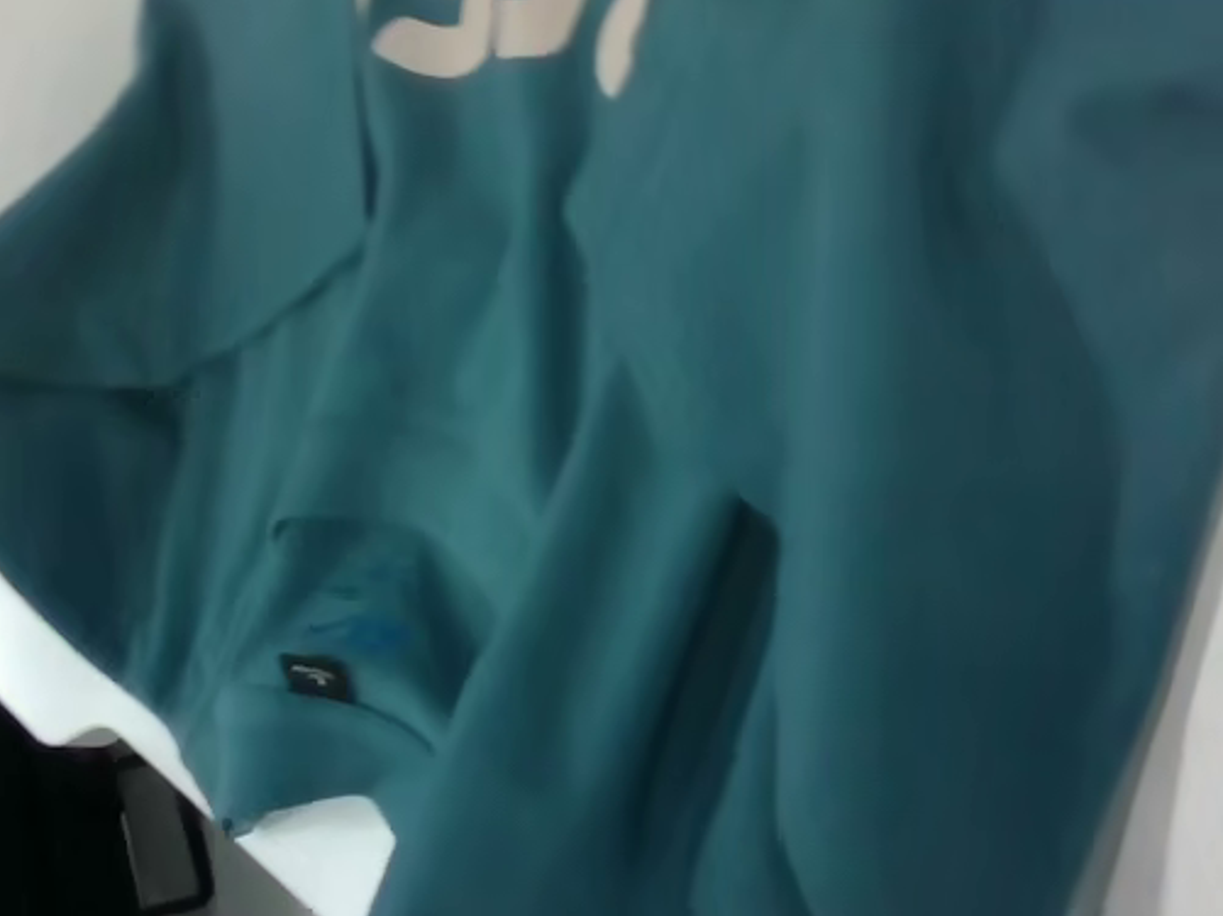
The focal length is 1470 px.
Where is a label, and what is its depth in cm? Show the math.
Location: (316, 675)
Opposite edges: (284, 667), (351, 684)
Size in the image = √((351 − 284)² + (684 − 667)²) = 69 px
True size ≈ 1.7 cm
Distance = focal length × true size ÷ size in the image = 1470 × 1.7 ÷ 69 = 36.2 cm
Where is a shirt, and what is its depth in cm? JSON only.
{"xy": [860, 582], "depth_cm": 21.6}
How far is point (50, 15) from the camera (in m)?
0.622
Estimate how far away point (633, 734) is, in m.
0.264
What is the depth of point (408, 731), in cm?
34.4
